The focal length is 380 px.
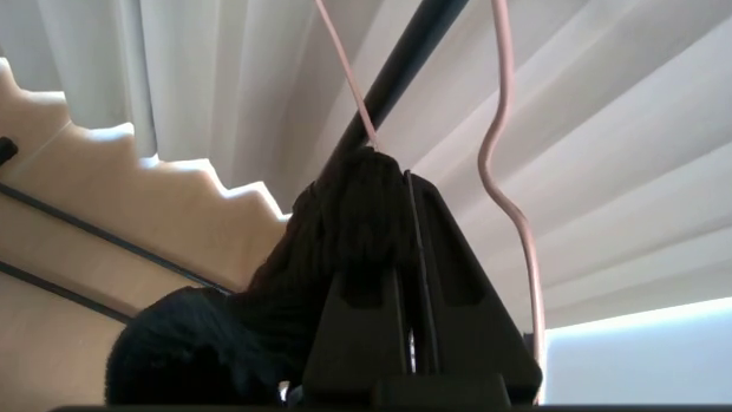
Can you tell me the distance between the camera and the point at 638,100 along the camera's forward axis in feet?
1.967

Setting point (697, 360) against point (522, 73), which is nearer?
point (522, 73)

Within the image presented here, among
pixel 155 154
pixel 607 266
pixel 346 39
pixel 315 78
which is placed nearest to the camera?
pixel 346 39

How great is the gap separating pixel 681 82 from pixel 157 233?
121.0 cm

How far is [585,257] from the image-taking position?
967 millimetres

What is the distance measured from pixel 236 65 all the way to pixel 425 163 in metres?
0.451

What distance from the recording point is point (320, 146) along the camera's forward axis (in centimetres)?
92.6

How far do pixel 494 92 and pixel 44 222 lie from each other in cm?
113.5

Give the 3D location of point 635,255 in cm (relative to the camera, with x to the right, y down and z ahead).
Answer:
(63.7, 11.7, 89.6)

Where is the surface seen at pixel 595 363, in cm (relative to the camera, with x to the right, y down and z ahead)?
(68.1, 46.6, 112.8)

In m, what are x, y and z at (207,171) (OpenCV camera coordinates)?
(-0.505, -0.109, 1.221)

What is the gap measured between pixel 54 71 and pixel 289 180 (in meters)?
0.695

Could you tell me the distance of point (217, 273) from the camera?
1.105 m

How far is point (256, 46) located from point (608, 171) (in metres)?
0.723

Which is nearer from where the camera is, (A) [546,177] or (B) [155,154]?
(A) [546,177]

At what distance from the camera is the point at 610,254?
923 millimetres

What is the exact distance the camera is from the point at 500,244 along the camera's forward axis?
1.018 meters

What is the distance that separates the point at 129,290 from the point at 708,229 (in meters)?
1.345

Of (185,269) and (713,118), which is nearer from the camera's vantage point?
(713,118)

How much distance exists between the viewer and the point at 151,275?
1.038 meters

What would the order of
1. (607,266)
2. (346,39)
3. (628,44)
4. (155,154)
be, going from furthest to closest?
(155,154)
(607,266)
(346,39)
(628,44)

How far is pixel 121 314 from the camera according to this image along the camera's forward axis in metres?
0.972

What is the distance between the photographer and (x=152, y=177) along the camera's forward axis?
45.11 inches
